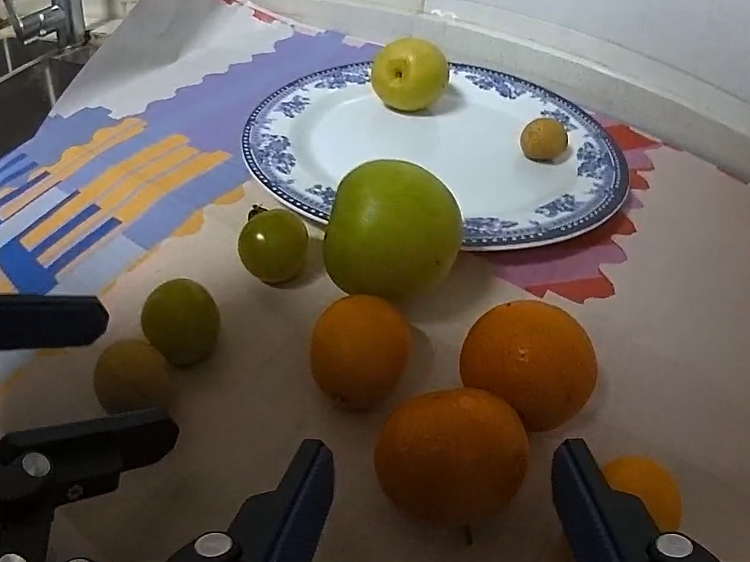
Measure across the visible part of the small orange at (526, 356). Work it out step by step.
True span ≈ 4.1 cm
Endpoints: (476, 321), (587, 399)
Span in pixels = √((587 − 476)² + (399 − 321)²) = 136 px
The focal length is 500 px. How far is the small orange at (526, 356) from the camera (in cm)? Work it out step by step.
Distance = focal length × true span ÷ span in pixels = 500 × 4.1 ÷ 136 = 15.1 cm
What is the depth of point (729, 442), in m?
0.164
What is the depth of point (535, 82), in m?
0.333
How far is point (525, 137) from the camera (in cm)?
26.7
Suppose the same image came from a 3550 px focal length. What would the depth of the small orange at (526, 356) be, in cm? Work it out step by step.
Distance = focal length × true span ÷ span in pixels = 3550 × 4.1 ÷ 136 = 107.0 cm
